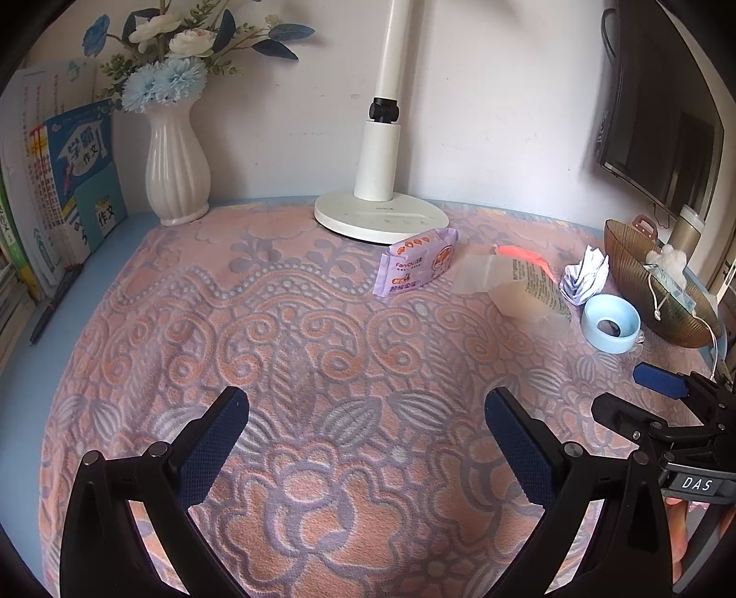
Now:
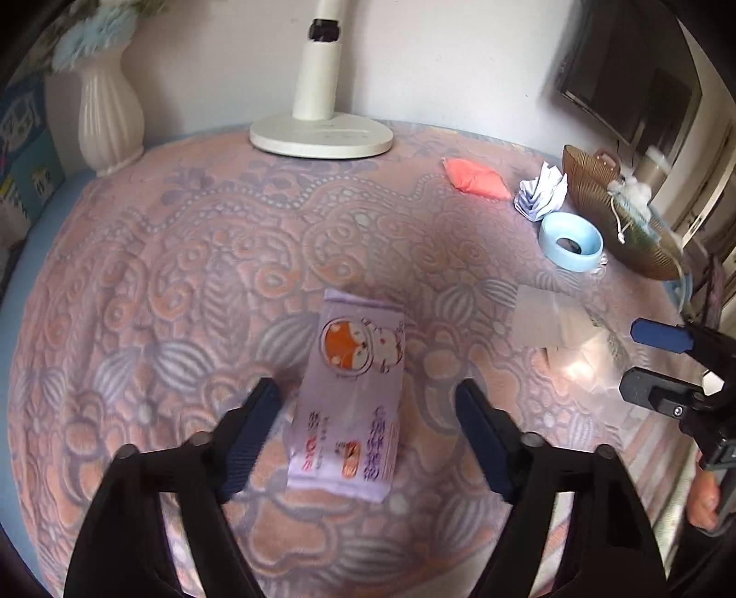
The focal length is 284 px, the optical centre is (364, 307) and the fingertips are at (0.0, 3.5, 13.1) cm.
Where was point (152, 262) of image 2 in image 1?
[221, 328]
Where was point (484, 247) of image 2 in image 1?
[530, 337]
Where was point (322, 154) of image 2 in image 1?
[383, 239]
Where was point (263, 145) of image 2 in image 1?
[328, 224]
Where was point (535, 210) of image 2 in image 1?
[578, 295]
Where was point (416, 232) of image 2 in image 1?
[469, 323]
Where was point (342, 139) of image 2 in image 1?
[402, 225]
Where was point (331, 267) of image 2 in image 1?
[392, 355]
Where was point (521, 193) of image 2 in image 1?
[566, 277]
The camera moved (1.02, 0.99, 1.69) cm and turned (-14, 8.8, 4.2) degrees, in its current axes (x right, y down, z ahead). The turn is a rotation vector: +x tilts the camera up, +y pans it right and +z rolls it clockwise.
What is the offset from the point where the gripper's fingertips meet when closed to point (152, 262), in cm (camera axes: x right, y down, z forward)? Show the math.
Match in image 1: (221, 328)
Lens distortion: too large to triangulate
Estimated depth: about 14.0 cm
Right of the camera: about -13.3 cm
Down from the camera: about -2.8 cm
From the fingertips = (right, down, depth) - fingertips = (-13.3, -2.8, 14.0) - (0.0, 3.5, 13.1) = (-13.3, -6.3, 0.9) cm
Would the fingertips close on that exact spot? no
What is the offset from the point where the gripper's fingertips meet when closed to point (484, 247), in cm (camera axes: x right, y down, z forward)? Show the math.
Match in image 1: (530, 337)
Lens distortion: too large to triangulate
Estimated depth: about 20.3 cm
Right of the camera: about 9.3 cm
Down from the camera: about -4.7 cm
From the fingertips = (right, down, depth) - fingertips = (9.3, -4.7, 20.3) - (0.0, 3.5, 13.1) = (9.3, -8.2, 7.2) cm
Would the fingertips close on that exact spot? no
